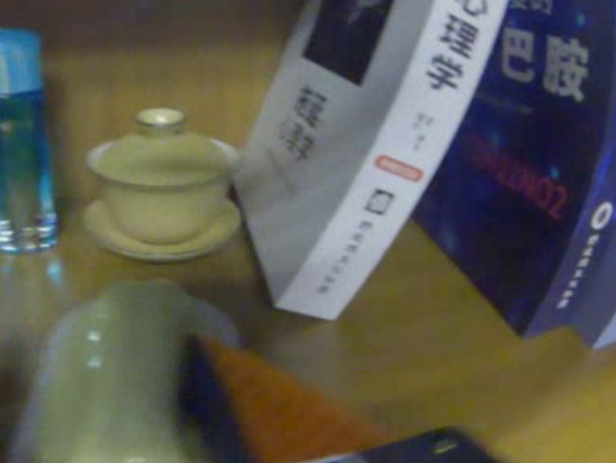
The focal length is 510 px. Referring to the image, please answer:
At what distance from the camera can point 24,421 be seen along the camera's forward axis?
157 mm

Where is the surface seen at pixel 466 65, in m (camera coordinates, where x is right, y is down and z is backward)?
(0.069, -0.069, -0.190)

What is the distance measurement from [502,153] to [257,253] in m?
0.142

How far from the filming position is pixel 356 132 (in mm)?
216

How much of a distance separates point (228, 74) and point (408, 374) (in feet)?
0.783

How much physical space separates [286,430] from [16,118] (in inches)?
8.16

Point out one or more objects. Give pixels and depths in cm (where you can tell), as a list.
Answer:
- wooden countertop (480, 386): 20.8 cm
- pale green cup (112, 394): 12.7 cm
- blue glass bottle (10, 135)
- lidded tea bowl (162, 184): 23.2 cm

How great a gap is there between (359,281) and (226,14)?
21.0 cm

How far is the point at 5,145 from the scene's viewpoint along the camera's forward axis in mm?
219

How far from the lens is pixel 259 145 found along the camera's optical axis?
1.069 feet

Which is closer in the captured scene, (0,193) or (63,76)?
(0,193)

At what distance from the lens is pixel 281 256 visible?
244 mm

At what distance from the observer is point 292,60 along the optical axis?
314 mm

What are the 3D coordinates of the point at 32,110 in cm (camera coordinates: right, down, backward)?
(-13.2, -6.7, -21.7)

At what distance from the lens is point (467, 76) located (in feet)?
0.632

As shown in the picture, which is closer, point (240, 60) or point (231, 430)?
point (231, 430)

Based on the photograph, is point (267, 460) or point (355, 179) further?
point (355, 179)

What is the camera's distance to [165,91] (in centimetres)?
31.5
